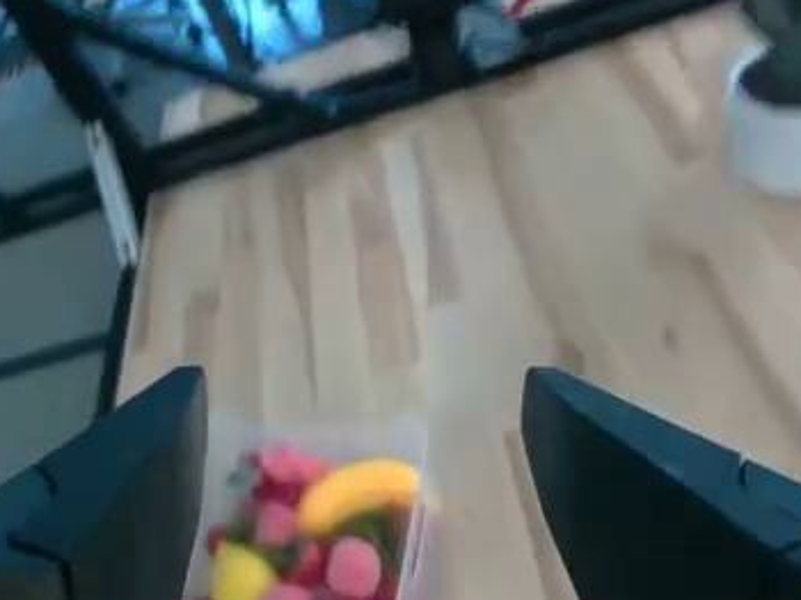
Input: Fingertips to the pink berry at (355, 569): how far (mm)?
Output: 359 millimeters
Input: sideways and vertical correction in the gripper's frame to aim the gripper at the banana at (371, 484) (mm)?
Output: right 24 millimeters and down 241 millimeters
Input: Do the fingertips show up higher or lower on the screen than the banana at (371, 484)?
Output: higher
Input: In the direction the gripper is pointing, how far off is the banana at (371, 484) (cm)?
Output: 30.8 centimeters
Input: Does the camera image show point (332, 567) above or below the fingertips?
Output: below
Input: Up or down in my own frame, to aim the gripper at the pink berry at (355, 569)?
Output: down
